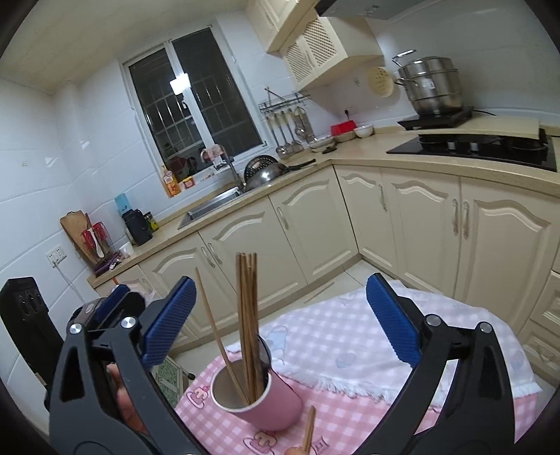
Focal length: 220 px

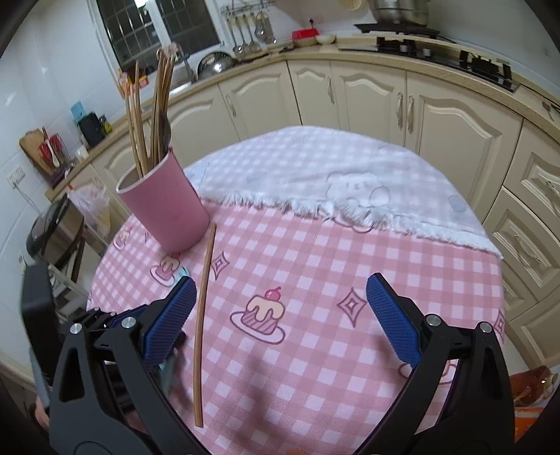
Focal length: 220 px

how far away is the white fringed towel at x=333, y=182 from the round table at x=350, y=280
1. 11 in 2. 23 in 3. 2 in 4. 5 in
4
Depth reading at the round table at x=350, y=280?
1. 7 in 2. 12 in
1
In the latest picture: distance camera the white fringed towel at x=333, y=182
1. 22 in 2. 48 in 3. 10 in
3
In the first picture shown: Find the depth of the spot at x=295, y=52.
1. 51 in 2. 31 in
1
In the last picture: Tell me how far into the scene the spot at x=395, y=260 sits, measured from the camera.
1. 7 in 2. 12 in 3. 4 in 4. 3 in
1
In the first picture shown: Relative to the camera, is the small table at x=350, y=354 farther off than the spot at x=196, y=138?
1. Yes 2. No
2
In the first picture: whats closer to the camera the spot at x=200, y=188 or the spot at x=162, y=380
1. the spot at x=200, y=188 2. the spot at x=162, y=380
2
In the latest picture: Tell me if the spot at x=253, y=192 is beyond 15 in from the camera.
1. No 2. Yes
1
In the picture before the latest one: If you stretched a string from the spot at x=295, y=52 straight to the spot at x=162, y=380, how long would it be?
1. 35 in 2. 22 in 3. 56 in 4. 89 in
4
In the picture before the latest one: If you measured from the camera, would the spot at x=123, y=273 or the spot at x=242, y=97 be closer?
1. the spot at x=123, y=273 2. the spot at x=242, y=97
1
